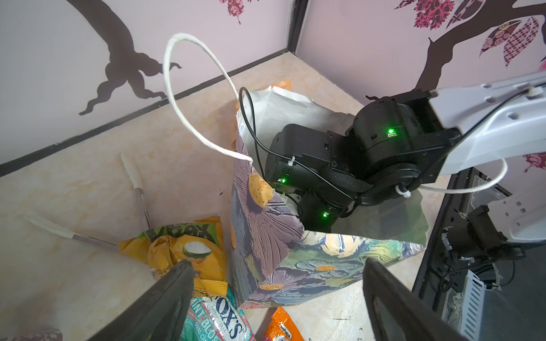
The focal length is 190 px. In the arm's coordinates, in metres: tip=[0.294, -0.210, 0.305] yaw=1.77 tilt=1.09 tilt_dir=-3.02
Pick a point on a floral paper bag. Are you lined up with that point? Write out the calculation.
Floral paper bag: at (295, 259)
Where the gripper would land if lowered vertically: (257, 288)
Error right in the picture ≈ 0.022 m
Error up in the picture ≈ 0.014 m
Picture right, in the arm's axes = (cos(yaw), sin(yaw)) = (cos(1.77), sin(1.77)) = (-0.198, 0.980)
Picture up, in the arm's axes = (-sin(yaw), cos(yaw)) = (-0.980, -0.198)
Move = error right * picture right + error up * picture up = 0.022 * (-0.198, 0.980) + 0.014 * (-0.980, -0.198) = (-0.018, 0.019) m
New position = tip + move = (0.294, -0.210) + (-0.018, 0.019) = (0.276, -0.191) m
Length of the move = sqrt((-0.018)^2 + 0.019^2) = 0.026 m
Lined up (within 0.02 m)? 0.026 >= 0.02, so no
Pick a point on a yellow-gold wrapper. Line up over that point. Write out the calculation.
Yellow-gold wrapper: at (177, 248)
Where the gripper would land if lowered vertically: (257, 288)
Error right in the picture ≈ -0.114 m
Error up in the picture ≈ 0.054 m
Picture right, in the arm's axes = (cos(yaw), sin(yaw)) = (cos(1.77), sin(1.77)) = (-0.198, 0.980)
Picture up, in the arm's axes = (-sin(yaw), cos(yaw)) = (-0.980, -0.198)
Move = error right * picture right + error up * picture up = -0.114 * (-0.198, 0.980) + 0.054 * (-0.980, -0.198) = (-0.030, -0.122) m
New position = tip + move = (0.294, -0.210) + (-0.030, -0.122) = (0.264, -0.332) m
Length of the move = sqrt((-0.030)^2 + (-0.122)^2) = 0.126 m
Lined up before moving (within 0.02 m)? 0.126 >= 0.02, so no
